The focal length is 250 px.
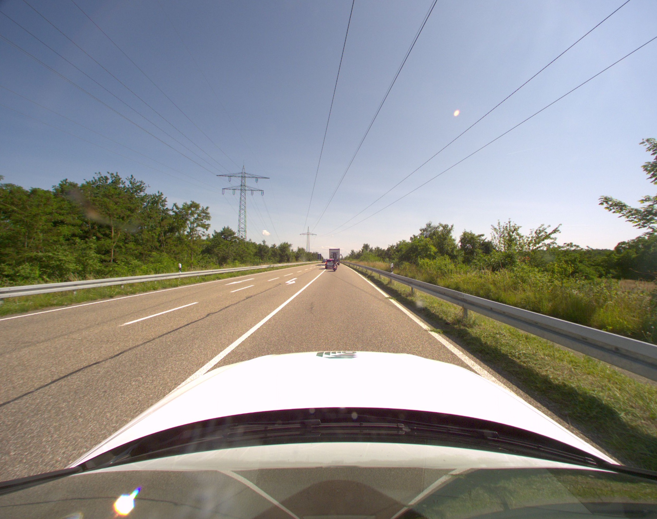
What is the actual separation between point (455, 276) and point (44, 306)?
56.8 feet

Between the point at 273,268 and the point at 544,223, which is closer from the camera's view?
the point at 544,223

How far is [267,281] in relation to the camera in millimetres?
16678

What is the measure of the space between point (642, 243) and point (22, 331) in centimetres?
7245

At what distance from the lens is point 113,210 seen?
21.1 m

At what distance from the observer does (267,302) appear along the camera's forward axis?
876 centimetres

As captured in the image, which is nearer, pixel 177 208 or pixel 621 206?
pixel 621 206

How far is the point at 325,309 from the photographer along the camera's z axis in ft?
24.2

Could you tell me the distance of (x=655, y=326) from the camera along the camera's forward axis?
4918 millimetres

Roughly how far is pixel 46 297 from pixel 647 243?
69693mm

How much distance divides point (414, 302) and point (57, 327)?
9.32 metres

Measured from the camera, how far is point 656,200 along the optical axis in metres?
7.46

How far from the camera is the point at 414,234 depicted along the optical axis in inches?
1331

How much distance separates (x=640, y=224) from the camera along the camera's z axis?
7774 mm

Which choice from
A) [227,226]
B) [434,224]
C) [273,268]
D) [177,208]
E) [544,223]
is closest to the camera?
[544,223]

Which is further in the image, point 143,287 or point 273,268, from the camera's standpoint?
point 273,268

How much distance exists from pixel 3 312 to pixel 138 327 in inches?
204

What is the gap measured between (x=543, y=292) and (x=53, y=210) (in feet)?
87.2

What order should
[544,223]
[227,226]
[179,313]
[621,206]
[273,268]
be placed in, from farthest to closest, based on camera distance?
[227,226] > [273,268] > [544,223] > [621,206] > [179,313]

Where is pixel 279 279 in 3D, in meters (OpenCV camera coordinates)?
(-4.05, 1.60, 18.49)

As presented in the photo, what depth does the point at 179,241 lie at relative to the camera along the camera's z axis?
2981 cm

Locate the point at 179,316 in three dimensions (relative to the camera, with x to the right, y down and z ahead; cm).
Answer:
(-416, 156, 667)

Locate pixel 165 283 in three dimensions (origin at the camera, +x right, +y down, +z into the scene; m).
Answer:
(-9.29, 1.41, 13.63)
